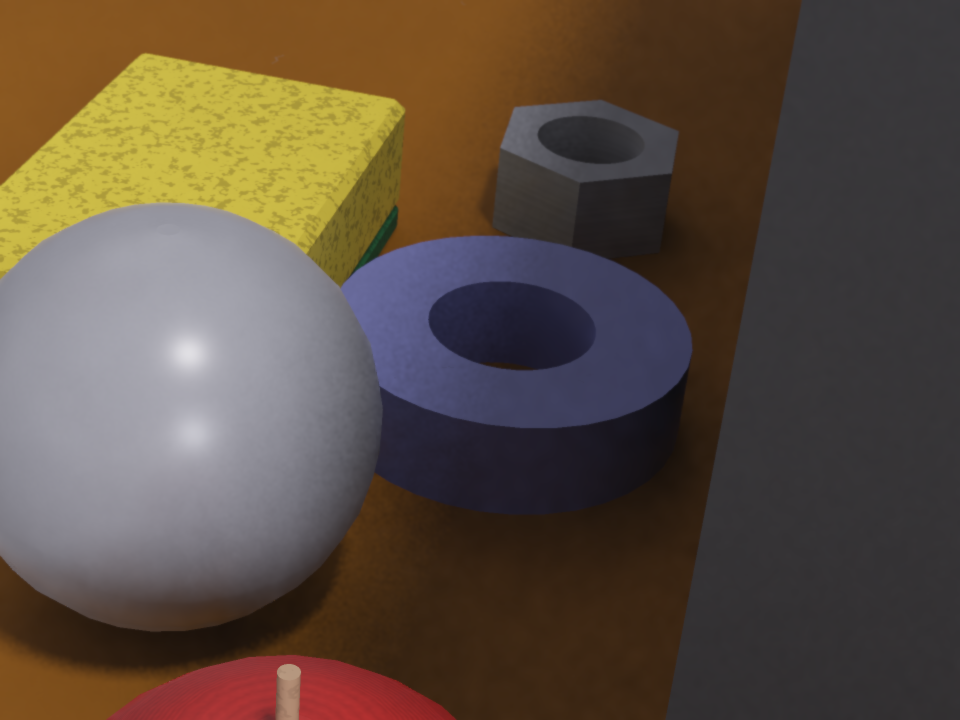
Where along the depth axis is the nut seen at (582,191), counting from the camera? Round it.

16 inches

Which is the closer of the two, the spot at pixel (97,190) or the ball seen at (178,416)?

The ball seen at (178,416)

What's the depth to the spot at pixel (564,423)? Round it.

13 inches

Along the viewing direction, how far away is the spot at pixel (704,219)? Round it.

17 inches

is the spot at pixel (106,259) behind the spot at pixel (705,716) depth-wise

Yes

Give me the range from the camera to the spot at pixel (576,433). Round it.

13 inches

